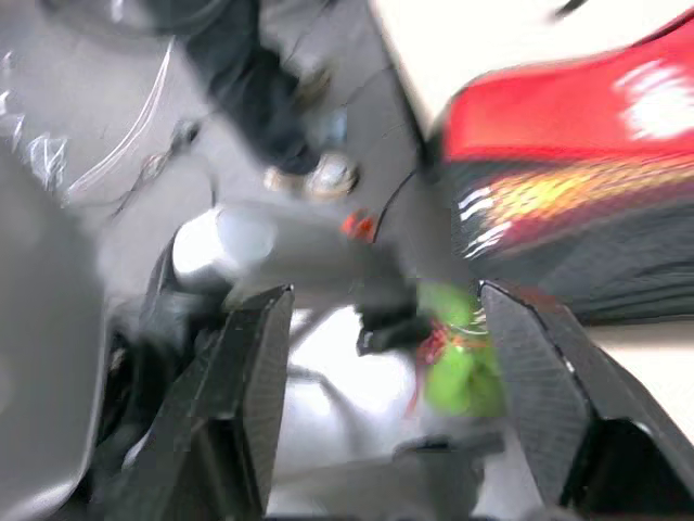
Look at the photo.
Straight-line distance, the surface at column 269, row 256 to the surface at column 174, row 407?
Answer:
29.9 cm
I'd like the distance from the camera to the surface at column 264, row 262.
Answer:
35.7 cm
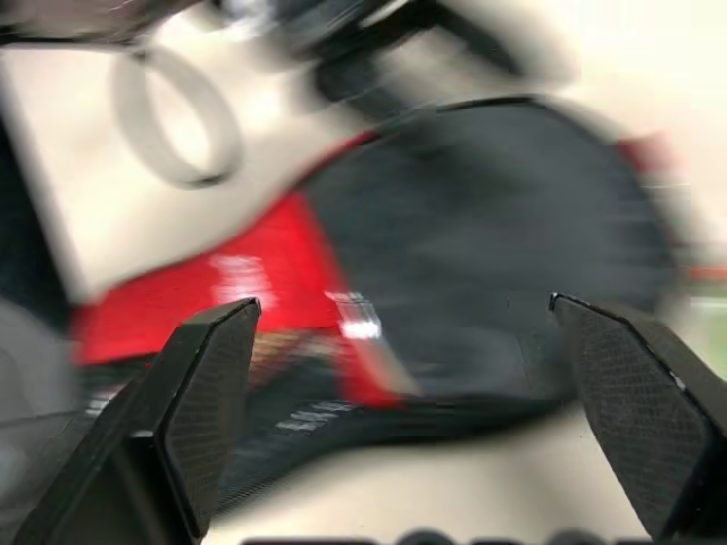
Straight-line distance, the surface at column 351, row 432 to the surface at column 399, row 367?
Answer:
3.2 cm
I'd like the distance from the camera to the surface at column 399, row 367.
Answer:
18.6 cm
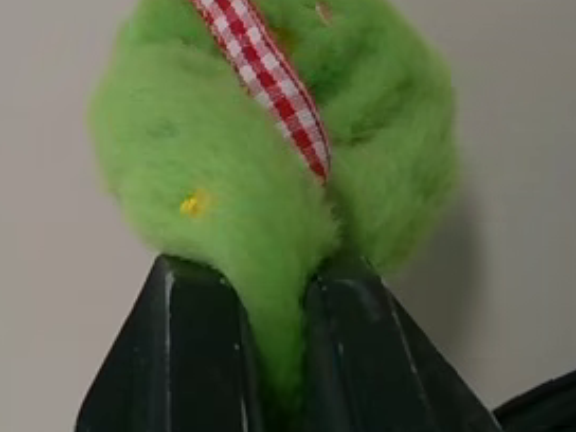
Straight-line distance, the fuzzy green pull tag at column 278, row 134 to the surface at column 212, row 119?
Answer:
0.8 cm
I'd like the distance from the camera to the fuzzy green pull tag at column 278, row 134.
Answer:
9.2 cm
